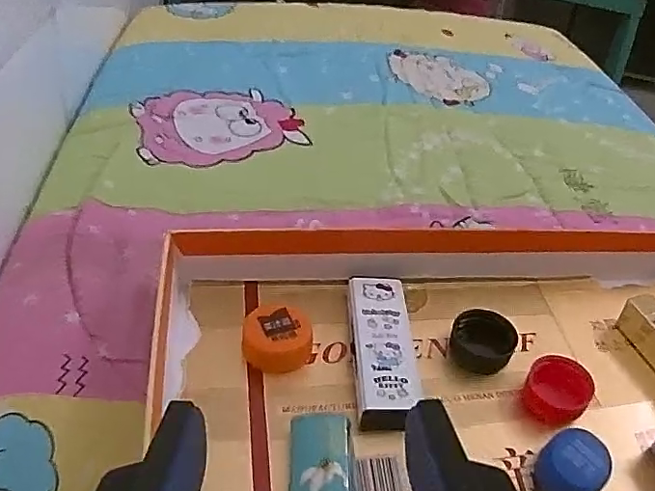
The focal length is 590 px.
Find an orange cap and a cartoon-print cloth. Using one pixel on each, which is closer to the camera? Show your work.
Orange cap: pixel (276, 336), depth ≈ 24.2 cm
Cartoon-print cloth: pixel (222, 113), depth ≈ 40.8 cm
Comparison: 24.2 < 40.8
Closer to the camera: orange cap
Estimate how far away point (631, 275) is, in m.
0.30
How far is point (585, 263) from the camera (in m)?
0.29
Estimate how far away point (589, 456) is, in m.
0.20
